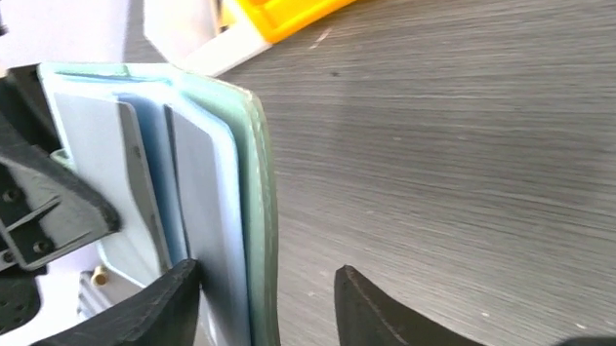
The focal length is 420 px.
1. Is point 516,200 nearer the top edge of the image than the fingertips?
yes
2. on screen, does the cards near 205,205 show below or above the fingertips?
above
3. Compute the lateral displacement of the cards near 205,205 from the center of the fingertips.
17 mm to the left
